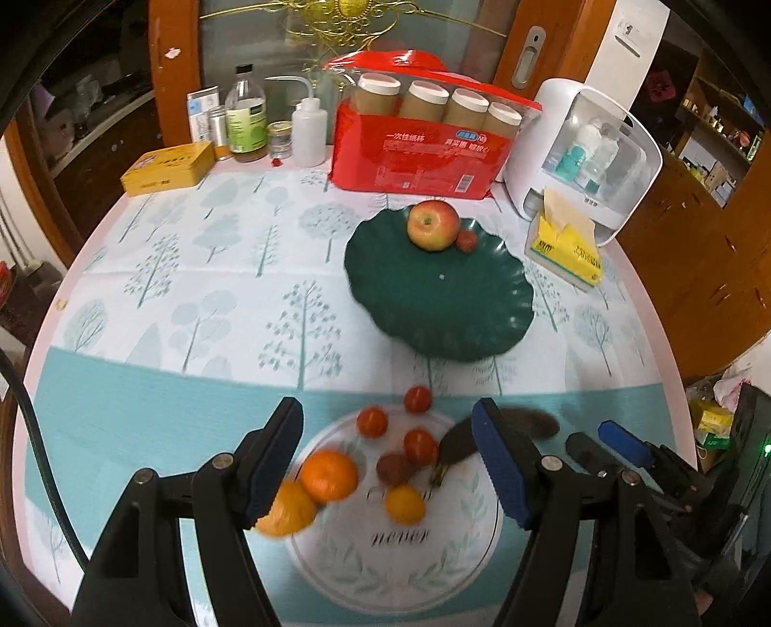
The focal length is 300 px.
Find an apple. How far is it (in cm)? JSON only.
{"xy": [432, 224], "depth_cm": 34.9}
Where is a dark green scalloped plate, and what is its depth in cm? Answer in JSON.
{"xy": [448, 309], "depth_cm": 34.0}
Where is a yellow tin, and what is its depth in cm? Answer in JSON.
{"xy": [166, 168], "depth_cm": 36.2}
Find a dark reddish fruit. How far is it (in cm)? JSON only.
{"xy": [393, 468], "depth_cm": 22.1}
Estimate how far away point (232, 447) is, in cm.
22.7
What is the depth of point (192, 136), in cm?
42.0
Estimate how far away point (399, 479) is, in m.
0.220
